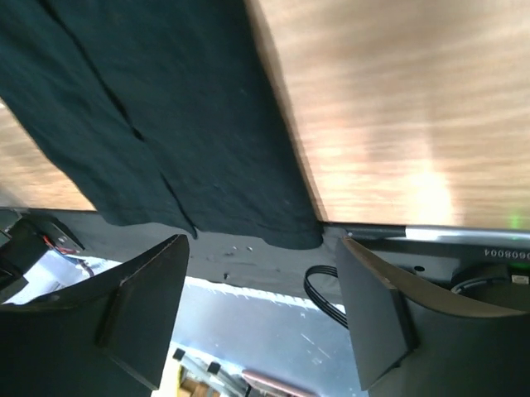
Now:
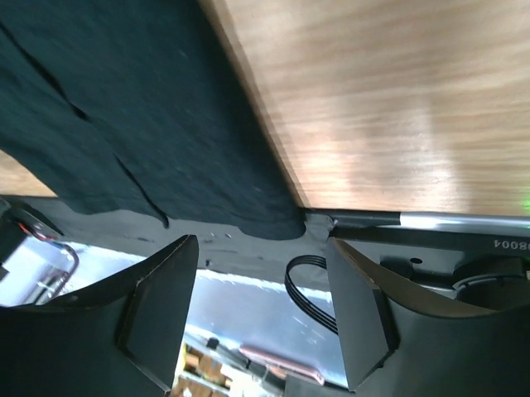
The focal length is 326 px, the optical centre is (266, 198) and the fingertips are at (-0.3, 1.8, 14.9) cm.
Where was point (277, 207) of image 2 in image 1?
[302, 219]
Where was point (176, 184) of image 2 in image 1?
[211, 198]
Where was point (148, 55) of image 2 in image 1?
[211, 90]
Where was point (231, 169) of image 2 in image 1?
[265, 185]
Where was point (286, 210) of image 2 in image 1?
[309, 222]
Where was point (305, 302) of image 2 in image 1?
[323, 301]
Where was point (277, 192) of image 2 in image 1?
[303, 205]
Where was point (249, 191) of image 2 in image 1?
[279, 204]
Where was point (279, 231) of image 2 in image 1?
[300, 241]
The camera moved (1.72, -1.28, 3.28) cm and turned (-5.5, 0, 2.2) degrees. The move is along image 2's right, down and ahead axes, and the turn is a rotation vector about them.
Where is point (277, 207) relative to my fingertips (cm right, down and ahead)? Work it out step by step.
Same point in image 1: (302, 219)
Lens distortion: small
Without the rotation = (302, 219) rotated by (5.5, 0, -2.2) degrees = (302, 186)
Parallax in x = 302 - 277 = 25 px
Pixels from centre = 302 - 266 = 36 px
Depth = (focal length * move right - pixels from centre * move ahead) / parallax = (326 * 1.72 - 36 * 3.28) / 25 = (560.72 - 118.08) / 25 = 442.64 / 25 = 17.7 cm
Right of the camera = (x - centre x) * depth / focal length = (277 - 266) * 17.7 / 326 = 0.6 cm
Down from the camera = (y - centre y) * depth / focal length = (207 - 198) * 17.7 / 326 = 0.5 cm
Offset = (right, down, depth) - fingertips = (0.6, 0.5, 17.7) - (-0.3, 1.8, 14.9) = (0.9, -1.3, 2.8) cm
Is that point where the fingertips would close? no
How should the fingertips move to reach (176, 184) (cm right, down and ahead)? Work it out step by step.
Same point in image 1: (211, 198)
Lens distortion: small
Without the rotation = (211, 198) rotated by (5.5, 0, -2.2) degrees = (210, 169)
Parallax in x = 210 - 176 = 34 px
Pixels from centre = 210 - 266 = -56 px
Depth = (focal length * move right - pixels from centre * move ahead) / parallax = (326 * 1.72 - (-56) * 3.28) / 34 = (560.72 - (-183.68)) / 34 = 744.4 / 34 = 21.9 cm
Right of the camera = (x - centre x) * depth / focal length = (176 - 266) * 21.9 / 326 = -6.0 cm
Down from the camera = (y - centre y) * depth / focal length = (184 - 198) * 21.9 / 326 = -0.9 cm
Offset = (right, down, depth) - fingertips = (-6.0, -0.9, 21.9) - (-0.3, 1.8, 14.9) = (-5.7, -2.7, 7.0) cm
Is that point where the fingertips would close? no
